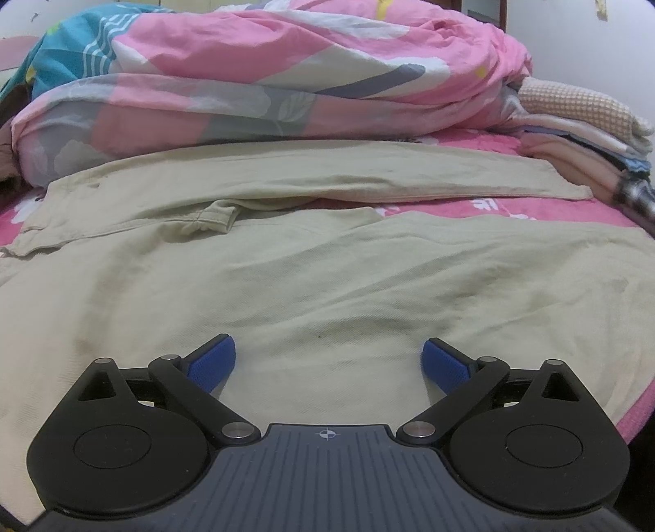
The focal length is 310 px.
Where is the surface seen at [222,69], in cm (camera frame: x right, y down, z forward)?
(-14.9, -27.7, 34.6)

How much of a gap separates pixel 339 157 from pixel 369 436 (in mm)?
383

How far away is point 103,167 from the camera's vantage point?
356 millimetres

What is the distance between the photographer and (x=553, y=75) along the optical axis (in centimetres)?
117.6

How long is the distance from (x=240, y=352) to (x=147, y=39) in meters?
0.499

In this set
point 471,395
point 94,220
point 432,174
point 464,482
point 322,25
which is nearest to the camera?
point 464,482

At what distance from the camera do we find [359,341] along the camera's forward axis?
0.491ft

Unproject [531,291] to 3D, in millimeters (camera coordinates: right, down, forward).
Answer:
(142, 16, 181)

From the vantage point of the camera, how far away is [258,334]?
0.152 metres

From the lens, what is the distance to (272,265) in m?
0.196

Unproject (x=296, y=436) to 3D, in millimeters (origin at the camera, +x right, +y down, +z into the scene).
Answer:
(-7, 38, 62)

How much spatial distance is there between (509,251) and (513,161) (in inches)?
14.63

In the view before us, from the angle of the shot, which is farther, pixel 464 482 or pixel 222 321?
pixel 222 321

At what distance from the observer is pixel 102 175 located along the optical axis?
0.353m

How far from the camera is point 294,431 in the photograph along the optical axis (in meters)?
0.063

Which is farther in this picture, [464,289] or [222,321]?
[464,289]

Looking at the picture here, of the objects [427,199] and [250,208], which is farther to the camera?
[427,199]

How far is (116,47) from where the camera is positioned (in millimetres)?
301

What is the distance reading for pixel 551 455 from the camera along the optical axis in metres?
0.044

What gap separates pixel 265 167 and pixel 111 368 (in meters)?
0.322

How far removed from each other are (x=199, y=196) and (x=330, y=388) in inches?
7.16

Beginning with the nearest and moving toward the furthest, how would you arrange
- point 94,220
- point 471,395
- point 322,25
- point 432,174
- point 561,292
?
point 471,395 → point 561,292 → point 94,220 → point 432,174 → point 322,25

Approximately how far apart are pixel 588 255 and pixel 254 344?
0.305 meters
